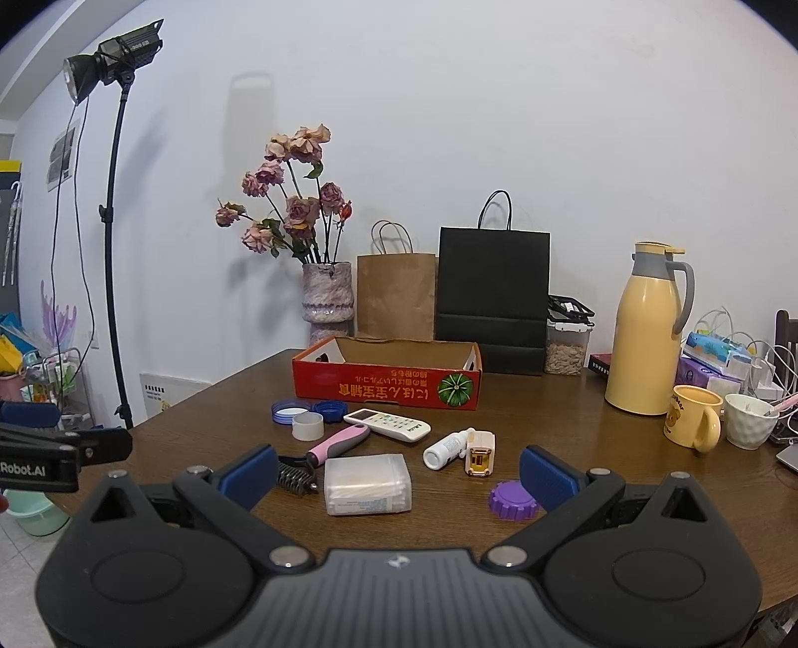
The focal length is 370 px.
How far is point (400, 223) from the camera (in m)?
0.90
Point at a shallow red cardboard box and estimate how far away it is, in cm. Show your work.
Position in the image: (403, 372)
Edge pixels: (292, 364), (480, 377)
Apparent span = √((480 - 292)² + (377 - 364)²) = 188 px
Real span ≈ 31.9 cm
Depth = focal length × real span / apparent span = 370 × 31.9 / 188 = 62.8 cm
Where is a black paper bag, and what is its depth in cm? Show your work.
Position in the image: (492, 302)
Edge pixels: (437, 278), (548, 284)
Apparent span = √((548 - 437)² + (284 - 278)²) = 111 px
Real span ≈ 24.7 cm
Depth = focal length × real span / apparent span = 370 × 24.7 / 111 = 82.3 cm
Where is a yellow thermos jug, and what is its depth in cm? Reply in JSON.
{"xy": [652, 316], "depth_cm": 52.5}
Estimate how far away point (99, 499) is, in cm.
6.1
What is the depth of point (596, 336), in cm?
86.3
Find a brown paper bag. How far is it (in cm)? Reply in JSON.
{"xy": [394, 284], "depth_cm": 88.1}
